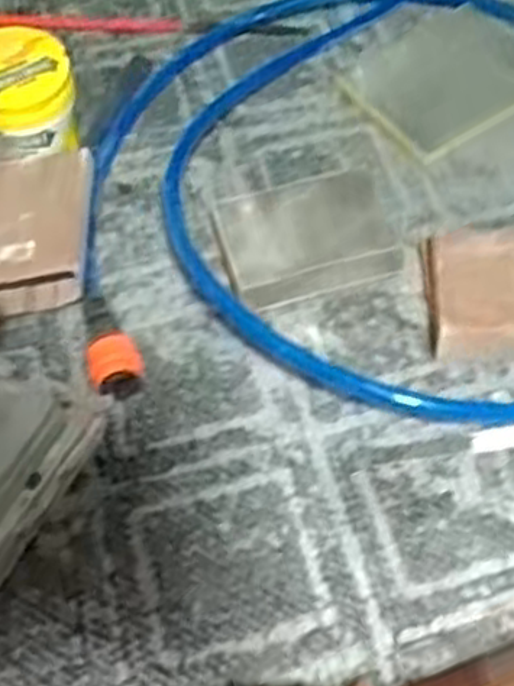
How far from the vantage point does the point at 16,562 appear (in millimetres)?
505

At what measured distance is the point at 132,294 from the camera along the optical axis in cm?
59.8

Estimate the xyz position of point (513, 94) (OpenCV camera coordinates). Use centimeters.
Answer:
(17.4, -16.9, 65.8)

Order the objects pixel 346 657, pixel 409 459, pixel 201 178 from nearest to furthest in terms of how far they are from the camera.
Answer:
1. pixel 346 657
2. pixel 409 459
3. pixel 201 178

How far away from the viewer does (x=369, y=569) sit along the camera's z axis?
48.7cm

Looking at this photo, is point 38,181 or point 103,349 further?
point 38,181

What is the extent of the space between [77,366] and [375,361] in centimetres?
16.4

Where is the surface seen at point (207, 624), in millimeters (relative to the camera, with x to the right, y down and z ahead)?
(-22, 131, 478)

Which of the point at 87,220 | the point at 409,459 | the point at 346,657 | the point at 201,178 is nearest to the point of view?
the point at 346,657

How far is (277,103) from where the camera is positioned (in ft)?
2.214

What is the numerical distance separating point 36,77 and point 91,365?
18.2 centimetres

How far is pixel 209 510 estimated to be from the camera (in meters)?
0.510

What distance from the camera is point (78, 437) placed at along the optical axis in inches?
20.51

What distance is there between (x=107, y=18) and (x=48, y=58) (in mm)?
154

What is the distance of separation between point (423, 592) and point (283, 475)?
9.3cm

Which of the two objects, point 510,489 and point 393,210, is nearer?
point 510,489

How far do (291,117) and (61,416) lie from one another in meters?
0.272

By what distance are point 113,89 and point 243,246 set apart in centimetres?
19.1

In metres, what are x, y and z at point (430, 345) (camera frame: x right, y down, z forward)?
(0.096, 0.001, 0.548)

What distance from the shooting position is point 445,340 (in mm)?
532

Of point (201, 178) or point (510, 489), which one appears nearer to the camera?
point (510, 489)

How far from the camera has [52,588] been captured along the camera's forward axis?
49.4 cm

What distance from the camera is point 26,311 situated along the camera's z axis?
0.584 m
